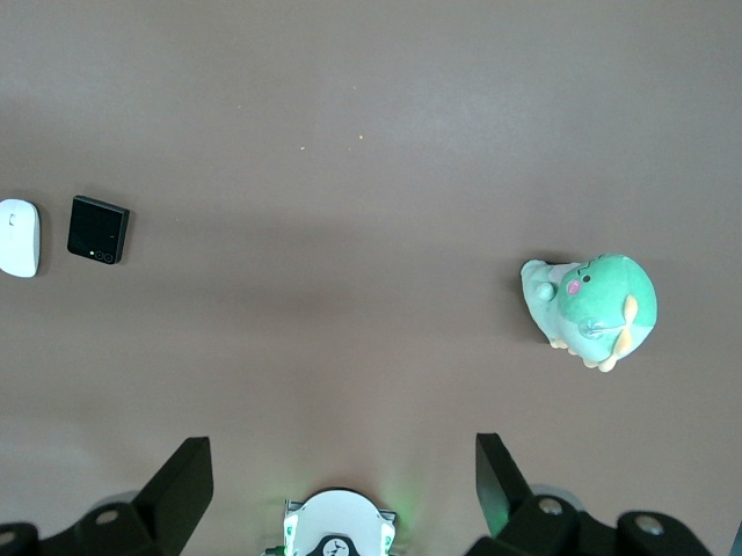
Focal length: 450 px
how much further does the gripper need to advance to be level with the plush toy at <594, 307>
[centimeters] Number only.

32.2

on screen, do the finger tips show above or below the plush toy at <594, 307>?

Below

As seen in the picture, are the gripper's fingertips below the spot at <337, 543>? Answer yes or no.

No

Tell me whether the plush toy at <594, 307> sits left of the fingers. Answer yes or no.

No

